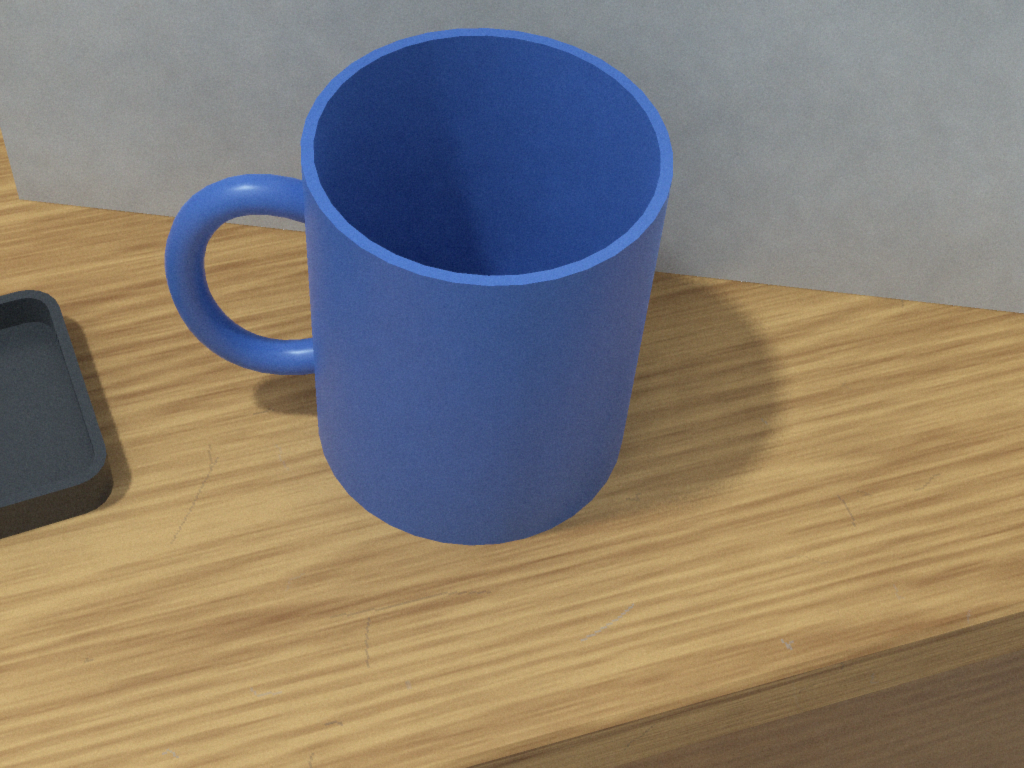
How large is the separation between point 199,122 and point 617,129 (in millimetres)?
136

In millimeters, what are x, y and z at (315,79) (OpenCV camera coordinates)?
(-56, -86, 441)

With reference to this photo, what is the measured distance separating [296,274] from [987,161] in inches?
8.13

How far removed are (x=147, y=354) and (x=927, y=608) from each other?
232mm

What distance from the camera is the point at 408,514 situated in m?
0.416

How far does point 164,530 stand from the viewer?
0.419m

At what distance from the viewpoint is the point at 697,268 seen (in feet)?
1.593

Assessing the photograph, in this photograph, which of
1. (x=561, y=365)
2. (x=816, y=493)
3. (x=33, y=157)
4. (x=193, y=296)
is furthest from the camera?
(x=33, y=157)

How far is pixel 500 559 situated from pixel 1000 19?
192 millimetres

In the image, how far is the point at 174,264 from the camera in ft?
1.283

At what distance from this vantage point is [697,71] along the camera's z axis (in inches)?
16.75

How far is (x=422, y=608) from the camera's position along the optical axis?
1.341ft

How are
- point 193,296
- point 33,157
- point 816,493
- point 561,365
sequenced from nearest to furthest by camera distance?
1. point 561,365
2. point 193,296
3. point 816,493
4. point 33,157

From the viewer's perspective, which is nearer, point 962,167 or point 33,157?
point 962,167

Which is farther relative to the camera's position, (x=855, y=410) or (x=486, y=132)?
(x=855, y=410)

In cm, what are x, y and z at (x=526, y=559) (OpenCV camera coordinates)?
(0.4, 4.7, 42.0)

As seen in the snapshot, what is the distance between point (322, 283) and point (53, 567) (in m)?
0.111

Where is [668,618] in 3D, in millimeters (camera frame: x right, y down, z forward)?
(41, 62, 411)

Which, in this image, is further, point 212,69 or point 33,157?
point 33,157

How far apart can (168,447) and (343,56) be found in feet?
0.392

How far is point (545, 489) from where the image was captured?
409mm

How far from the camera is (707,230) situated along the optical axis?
1.549ft

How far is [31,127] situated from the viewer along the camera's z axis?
18.39 inches
